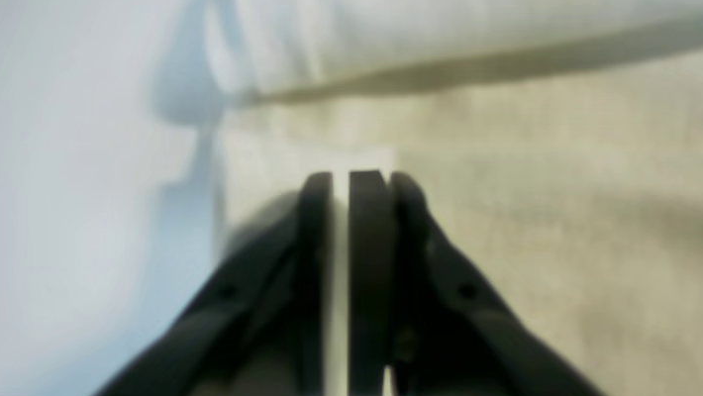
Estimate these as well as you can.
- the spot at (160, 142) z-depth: 0.160 meters
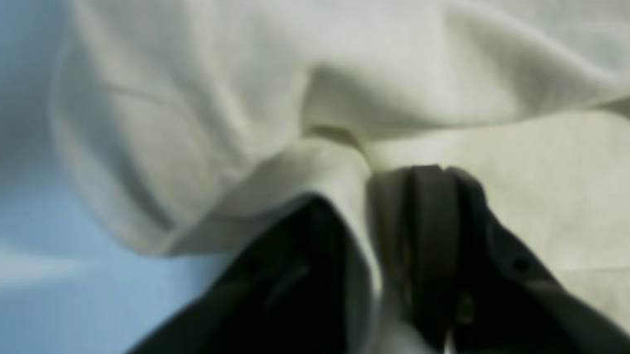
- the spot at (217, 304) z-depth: 0.077 meters
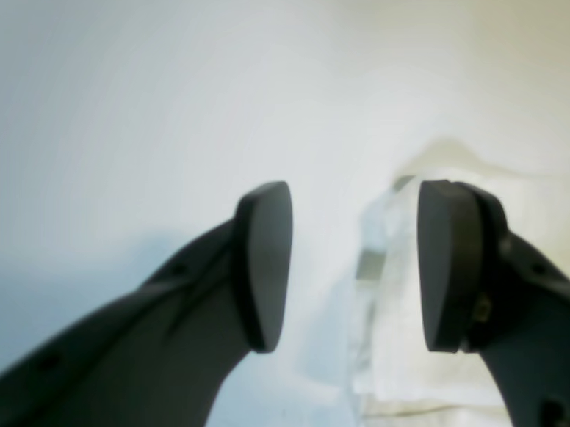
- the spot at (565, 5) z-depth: 0.172 meters
